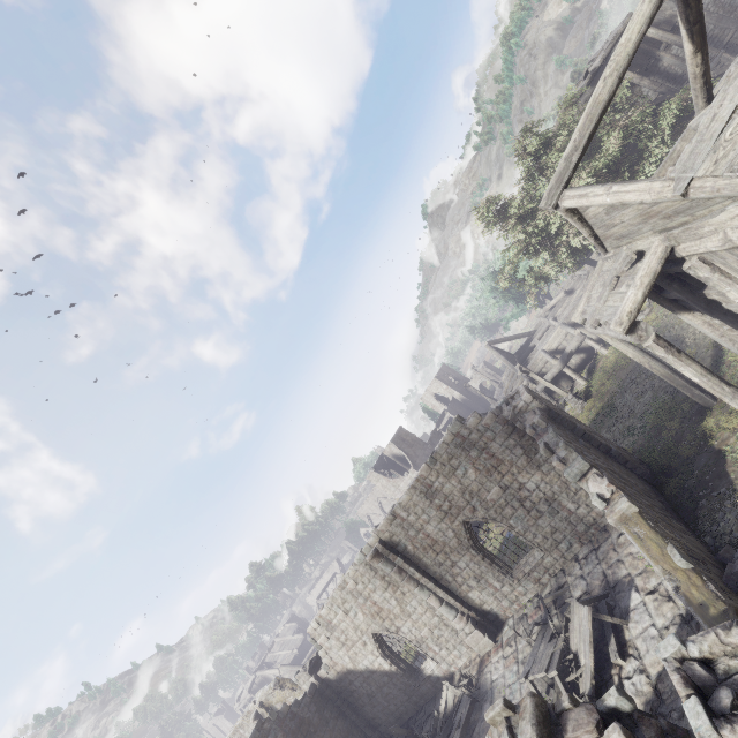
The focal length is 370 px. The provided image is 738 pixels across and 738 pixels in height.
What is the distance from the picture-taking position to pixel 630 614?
11.1 metres

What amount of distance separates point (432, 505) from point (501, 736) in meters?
9.78

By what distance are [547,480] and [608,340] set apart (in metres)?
5.90

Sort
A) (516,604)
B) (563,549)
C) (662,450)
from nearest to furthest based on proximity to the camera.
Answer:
(662,450) < (563,549) < (516,604)

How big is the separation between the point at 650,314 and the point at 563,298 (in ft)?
36.6

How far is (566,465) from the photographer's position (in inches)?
469

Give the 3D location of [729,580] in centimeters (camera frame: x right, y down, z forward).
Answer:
(819, 481, 839)

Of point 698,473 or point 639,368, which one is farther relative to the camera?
point 639,368

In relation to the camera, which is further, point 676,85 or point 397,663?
point 676,85

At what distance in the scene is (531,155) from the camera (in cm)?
1972

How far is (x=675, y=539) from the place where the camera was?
941cm

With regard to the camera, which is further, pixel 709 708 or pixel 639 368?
pixel 639 368

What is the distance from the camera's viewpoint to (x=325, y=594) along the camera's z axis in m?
68.8

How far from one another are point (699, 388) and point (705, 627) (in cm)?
870

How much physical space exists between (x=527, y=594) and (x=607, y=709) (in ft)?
35.4

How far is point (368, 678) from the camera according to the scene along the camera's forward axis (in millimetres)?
19609

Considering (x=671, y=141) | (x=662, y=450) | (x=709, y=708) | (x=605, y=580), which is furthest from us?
(x=671, y=141)

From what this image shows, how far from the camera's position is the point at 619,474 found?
12.3 metres

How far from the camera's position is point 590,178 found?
1753 cm

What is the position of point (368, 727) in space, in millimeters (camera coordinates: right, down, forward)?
(-31, 19300, 19891)

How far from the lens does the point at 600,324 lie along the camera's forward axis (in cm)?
1151

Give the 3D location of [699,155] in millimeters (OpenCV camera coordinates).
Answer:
(5564, -3603, 6215)

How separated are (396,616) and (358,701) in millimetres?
6442
